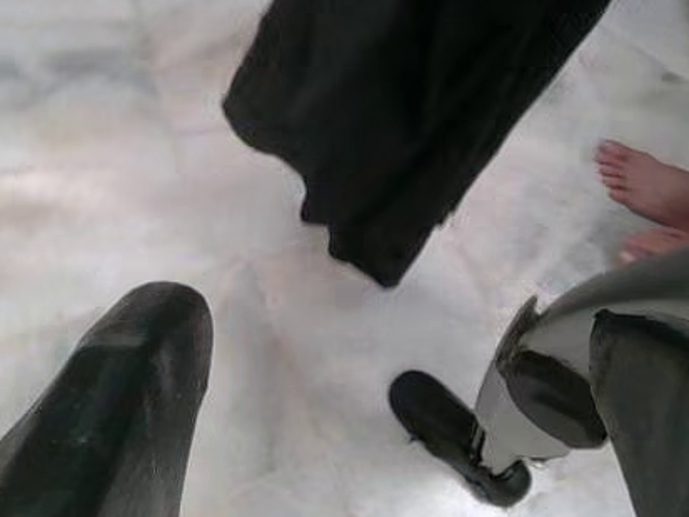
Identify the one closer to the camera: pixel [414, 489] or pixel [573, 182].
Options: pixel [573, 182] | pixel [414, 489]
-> pixel [414, 489]
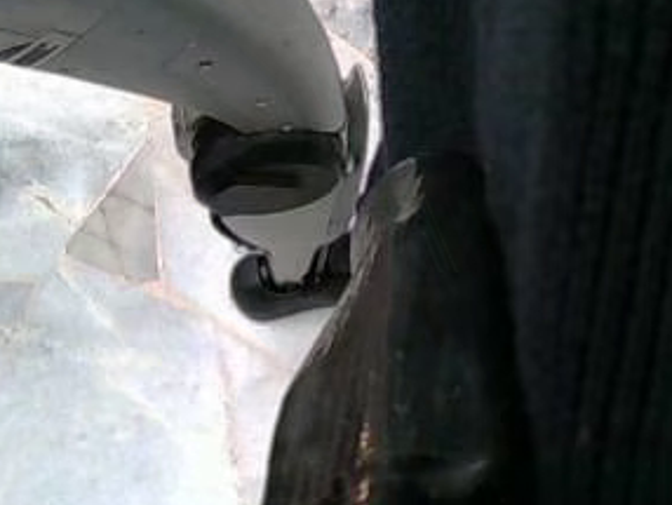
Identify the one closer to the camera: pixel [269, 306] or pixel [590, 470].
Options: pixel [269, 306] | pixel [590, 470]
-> pixel [590, 470]
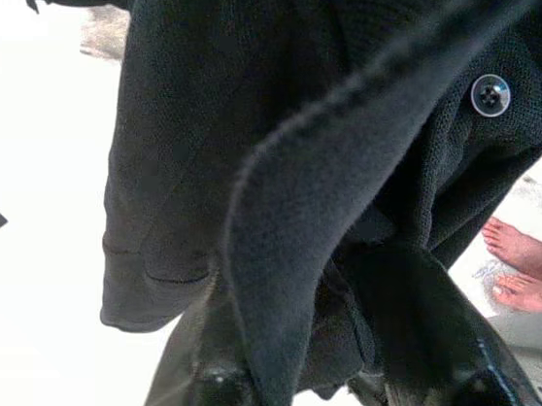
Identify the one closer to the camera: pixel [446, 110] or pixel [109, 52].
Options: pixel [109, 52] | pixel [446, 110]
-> pixel [446, 110]
